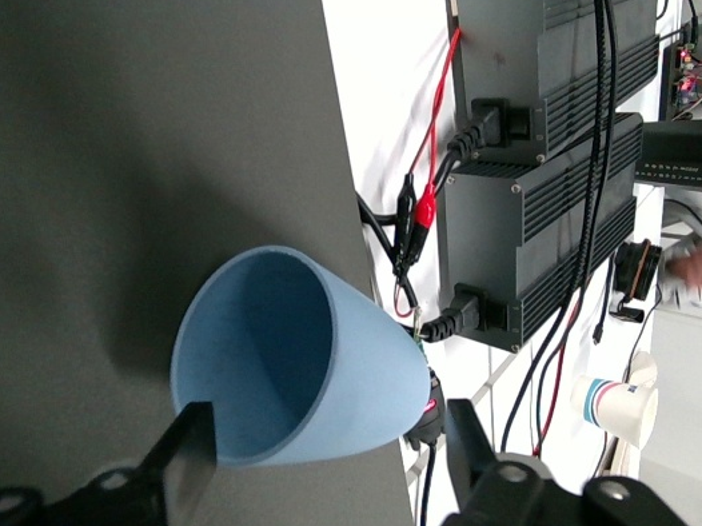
- 3D dist the spot at pixel column 369, row 506 to the cup at column 294, row 363 (cm): 15.4
- the spot at pixel column 490, row 26/the spot at pixel column 211, row 235 closer to camera: spot at pixel column 211, row 235
- true distance the spot at pixel column 204, row 226 to the spot at pixel column 490, row 26 (cm): 20.7
- nearer of the cup at column 294, row 363 and the spot at pixel column 87, row 100: spot at pixel column 87, row 100
- 3D dist the spot at pixel column 211, row 235 to the spot at pixel column 183, row 263 (cm): 1.6
